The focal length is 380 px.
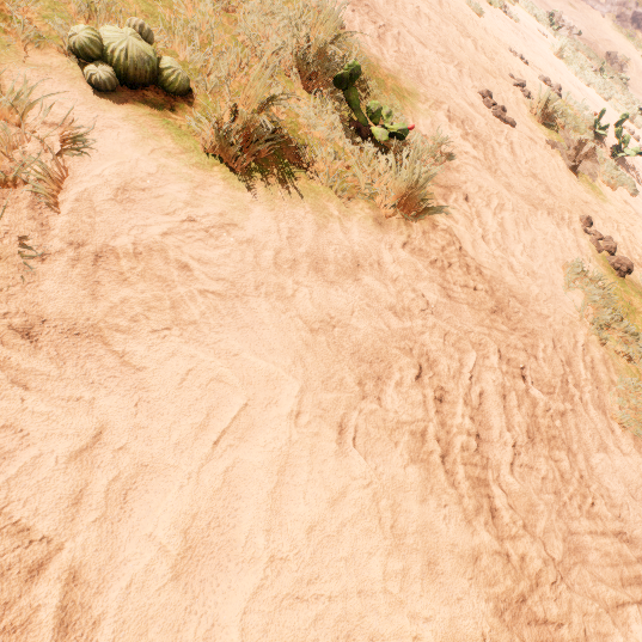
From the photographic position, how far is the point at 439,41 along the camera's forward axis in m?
5.41

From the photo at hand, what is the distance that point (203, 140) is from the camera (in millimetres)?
1966

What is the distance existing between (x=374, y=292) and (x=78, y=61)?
1.85 meters

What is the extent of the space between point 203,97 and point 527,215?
10.1ft

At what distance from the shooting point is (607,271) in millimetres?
3909

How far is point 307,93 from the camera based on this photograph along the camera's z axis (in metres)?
2.81

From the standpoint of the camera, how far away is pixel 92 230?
1.53m

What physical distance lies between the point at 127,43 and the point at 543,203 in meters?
4.04

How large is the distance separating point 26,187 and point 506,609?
248 centimetres

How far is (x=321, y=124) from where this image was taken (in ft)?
8.50

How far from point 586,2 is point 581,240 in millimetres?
27530

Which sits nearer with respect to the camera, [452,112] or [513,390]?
[513,390]

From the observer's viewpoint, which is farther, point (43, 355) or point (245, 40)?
point (245, 40)

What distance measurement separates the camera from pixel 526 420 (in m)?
2.08

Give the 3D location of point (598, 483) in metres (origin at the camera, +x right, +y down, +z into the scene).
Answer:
(1.60, 0.93, 2.11)

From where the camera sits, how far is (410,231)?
2.51 m

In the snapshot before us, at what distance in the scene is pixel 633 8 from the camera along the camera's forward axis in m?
22.0

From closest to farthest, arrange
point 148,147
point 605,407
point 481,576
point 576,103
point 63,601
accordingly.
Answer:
point 63,601 < point 481,576 < point 148,147 < point 605,407 < point 576,103

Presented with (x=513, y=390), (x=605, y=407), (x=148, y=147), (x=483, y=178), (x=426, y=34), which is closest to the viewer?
(x=148, y=147)

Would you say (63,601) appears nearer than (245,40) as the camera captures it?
Yes

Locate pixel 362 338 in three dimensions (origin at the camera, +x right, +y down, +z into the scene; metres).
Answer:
(0.21, 0.09, 1.87)

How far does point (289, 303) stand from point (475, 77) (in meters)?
5.42

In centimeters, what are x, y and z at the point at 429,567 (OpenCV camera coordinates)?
(42, 95, 146)
